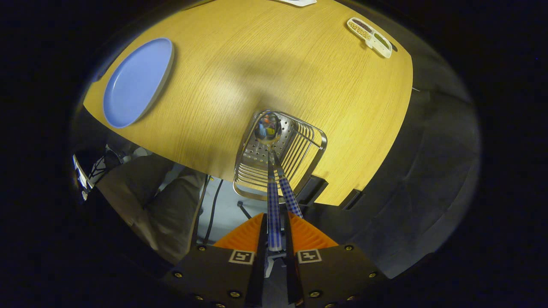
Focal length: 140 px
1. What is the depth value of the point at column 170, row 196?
about 14.4 in
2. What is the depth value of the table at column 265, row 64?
about 6.8 in
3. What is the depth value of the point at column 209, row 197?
about 39.8 in
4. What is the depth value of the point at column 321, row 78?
about 7.8 in
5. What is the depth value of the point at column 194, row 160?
about 9.1 in
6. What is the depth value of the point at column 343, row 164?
about 11.8 in
